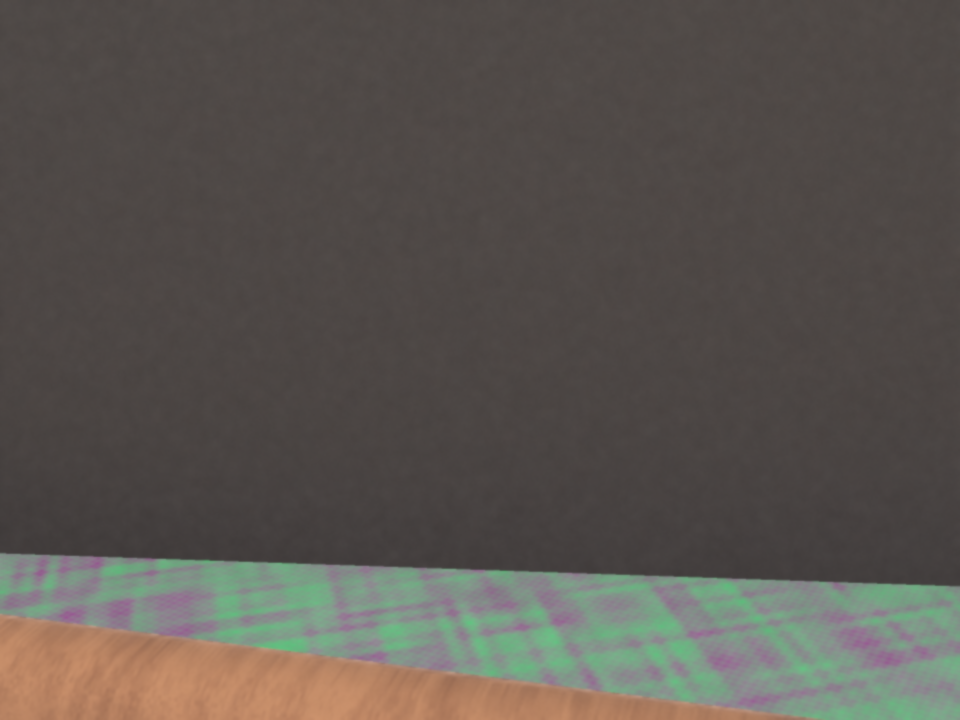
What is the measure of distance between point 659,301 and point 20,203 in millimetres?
135

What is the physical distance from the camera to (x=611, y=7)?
23.4 cm

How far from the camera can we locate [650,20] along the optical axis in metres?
0.233

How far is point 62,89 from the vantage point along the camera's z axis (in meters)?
0.253

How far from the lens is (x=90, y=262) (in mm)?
263

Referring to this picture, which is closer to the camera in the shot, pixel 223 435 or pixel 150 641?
pixel 150 641

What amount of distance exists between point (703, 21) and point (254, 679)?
14.2cm

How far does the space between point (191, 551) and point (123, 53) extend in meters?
0.110

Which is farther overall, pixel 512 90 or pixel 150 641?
pixel 512 90

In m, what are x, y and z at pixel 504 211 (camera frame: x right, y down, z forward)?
(0.005, -0.030, 0.248)

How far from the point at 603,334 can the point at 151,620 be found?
4.32 inches

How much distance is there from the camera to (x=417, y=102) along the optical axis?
244 mm

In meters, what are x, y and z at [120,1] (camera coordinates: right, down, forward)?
(-0.071, -0.071, 0.246)

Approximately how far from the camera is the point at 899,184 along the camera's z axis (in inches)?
9.31

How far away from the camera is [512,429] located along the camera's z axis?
26.2cm

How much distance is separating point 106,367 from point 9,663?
0.286 ft

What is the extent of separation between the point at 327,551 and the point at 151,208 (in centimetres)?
8.4

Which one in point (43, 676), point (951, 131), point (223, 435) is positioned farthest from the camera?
point (223, 435)

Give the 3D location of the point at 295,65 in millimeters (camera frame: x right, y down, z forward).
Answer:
(-36, -58, 245)

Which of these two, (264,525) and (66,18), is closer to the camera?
(66,18)

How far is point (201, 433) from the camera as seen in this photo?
272 mm

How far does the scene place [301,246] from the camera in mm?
256

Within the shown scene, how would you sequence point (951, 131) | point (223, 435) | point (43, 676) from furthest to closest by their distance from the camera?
point (223, 435) → point (951, 131) → point (43, 676)
